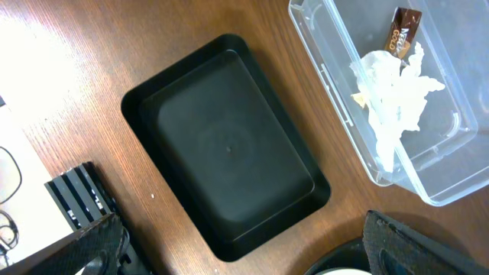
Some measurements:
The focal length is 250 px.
is the shallow black tray at column 208, row 118 over 8.8 cm wide
Answer yes or no.

Yes

Measure the shallow black tray at column 208, row 118 for me, longest side.

~28.4 cm

